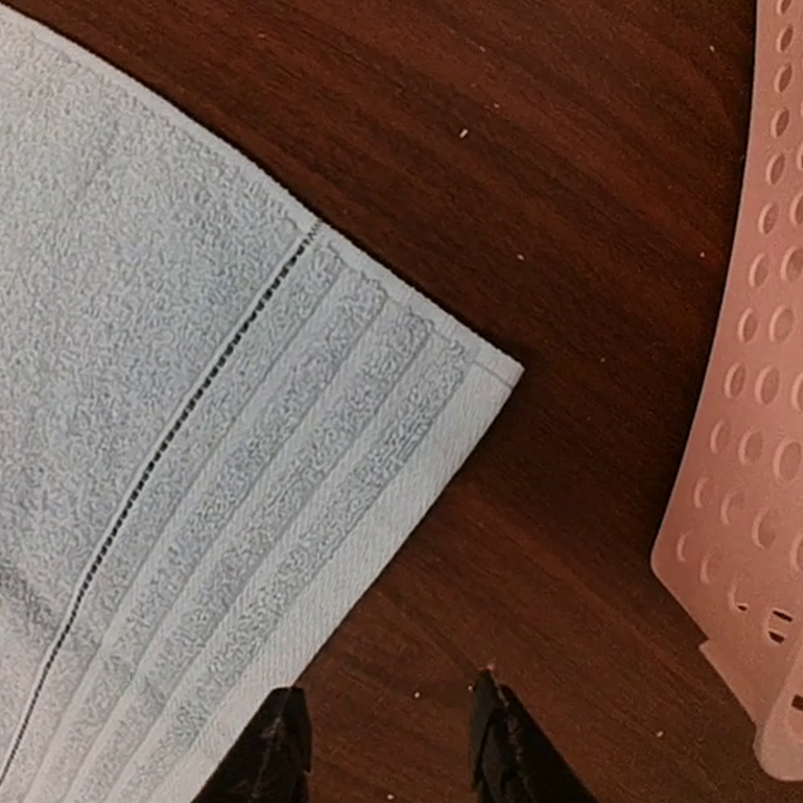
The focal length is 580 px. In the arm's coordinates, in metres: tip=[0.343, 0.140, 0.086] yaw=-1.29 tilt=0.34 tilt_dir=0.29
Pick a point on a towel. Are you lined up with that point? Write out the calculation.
Towel: pixel (141, 422)
Spot straight below the gripper: (390, 576)
Offset right in the image ≈ -0.071 m
Offset up in the image ≈ 0.046 m
Image right, in the arm's axes = (cos(yaw), sin(yaw)) = (cos(-1.29), sin(-1.29)) = (0.277, -0.961)
Image up, in the arm's axes = (-sin(yaw), cos(yaw)) = (0.961, 0.277)
Move = offset right * image right + offset up * image up = -0.071 * (0.277, -0.961) + 0.046 * (0.961, 0.277) = (0.025, 0.081) m
New position = tip + move = (0.343, 0.140) + (0.025, 0.081) = (0.368, 0.221) m
Distance to move = sqrt(0.025^2 + 0.081^2) = 0.085 m
Lined up (within 0.02 m)? 0.085 >= 0.02, so no
